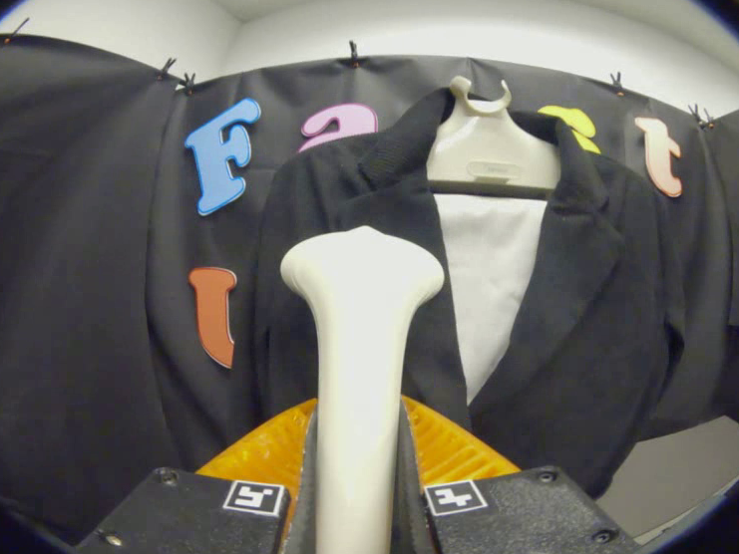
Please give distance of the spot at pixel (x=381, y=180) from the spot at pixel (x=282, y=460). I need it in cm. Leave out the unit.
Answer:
20.5
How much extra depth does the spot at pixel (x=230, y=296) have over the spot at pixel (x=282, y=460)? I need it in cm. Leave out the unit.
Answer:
62.3
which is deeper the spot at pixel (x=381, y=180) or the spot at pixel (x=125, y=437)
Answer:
spot at pixel (x=125, y=437)
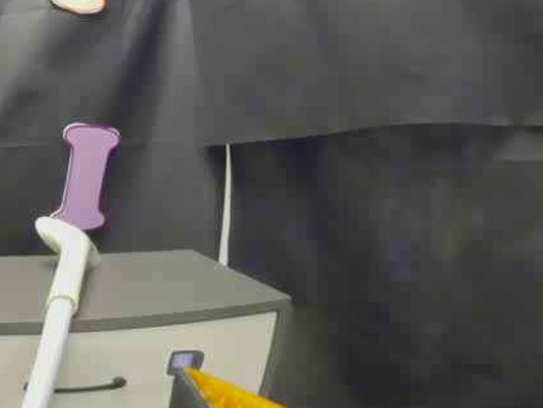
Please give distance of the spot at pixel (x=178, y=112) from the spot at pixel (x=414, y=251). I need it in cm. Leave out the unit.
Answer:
67.5
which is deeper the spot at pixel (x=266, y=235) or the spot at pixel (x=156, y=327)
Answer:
spot at pixel (x=266, y=235)
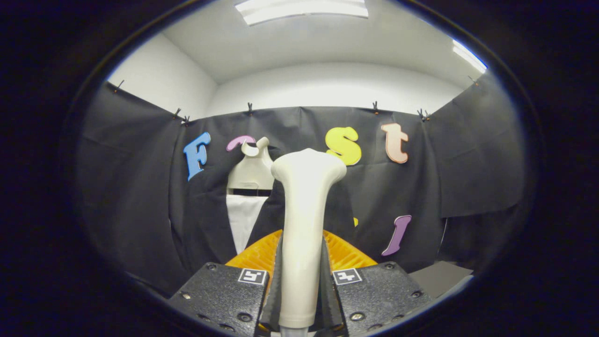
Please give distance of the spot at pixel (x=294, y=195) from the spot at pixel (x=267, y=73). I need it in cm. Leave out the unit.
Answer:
161.8
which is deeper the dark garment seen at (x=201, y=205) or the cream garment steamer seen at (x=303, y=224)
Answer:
dark garment
